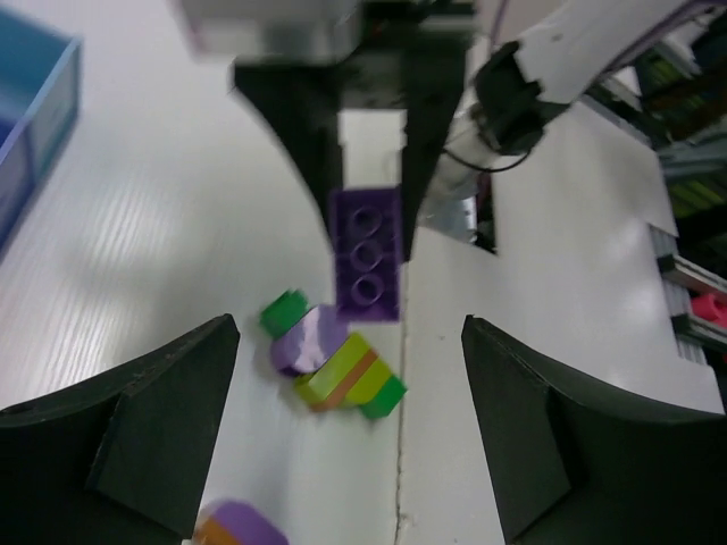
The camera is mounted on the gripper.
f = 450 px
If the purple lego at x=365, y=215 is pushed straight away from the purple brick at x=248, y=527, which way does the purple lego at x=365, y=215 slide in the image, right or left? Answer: Right.
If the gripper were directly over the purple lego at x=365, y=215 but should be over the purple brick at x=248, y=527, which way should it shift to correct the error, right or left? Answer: Left.
